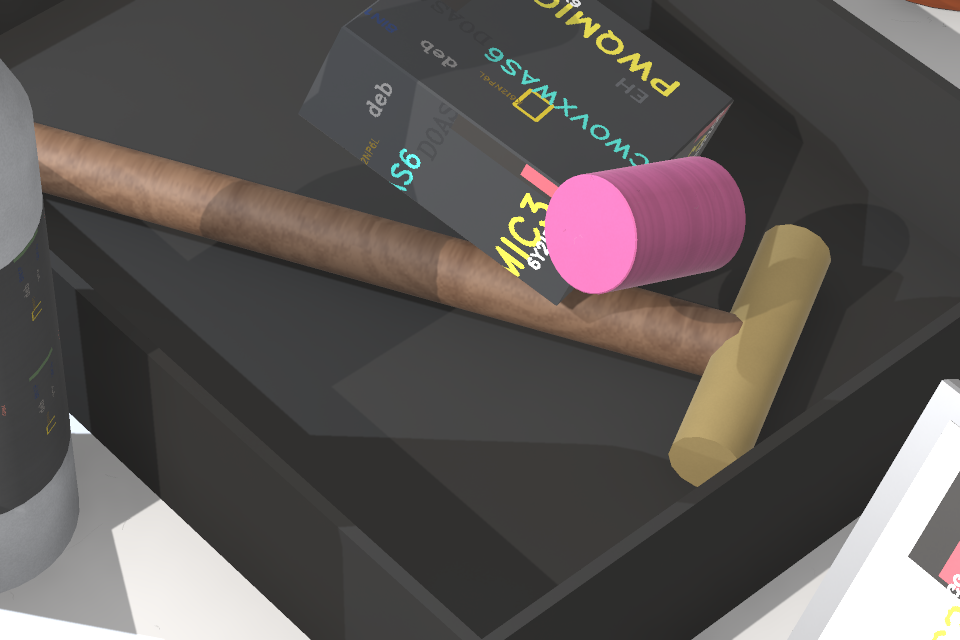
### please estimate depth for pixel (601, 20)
1232 millimeters.

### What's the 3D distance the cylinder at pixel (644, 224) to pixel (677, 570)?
117 millimeters.

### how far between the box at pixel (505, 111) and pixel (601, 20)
83 millimeters.

